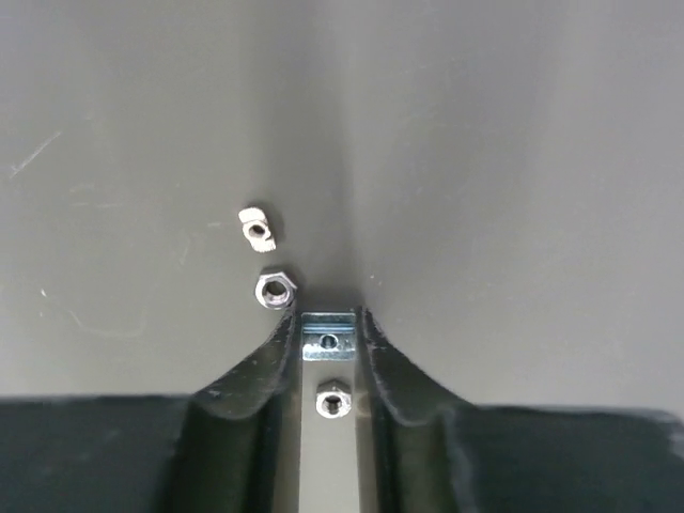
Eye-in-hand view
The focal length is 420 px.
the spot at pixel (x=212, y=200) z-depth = 135mm
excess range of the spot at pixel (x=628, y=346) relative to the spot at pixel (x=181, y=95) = 36mm
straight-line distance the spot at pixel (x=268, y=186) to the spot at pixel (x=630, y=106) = 115mm
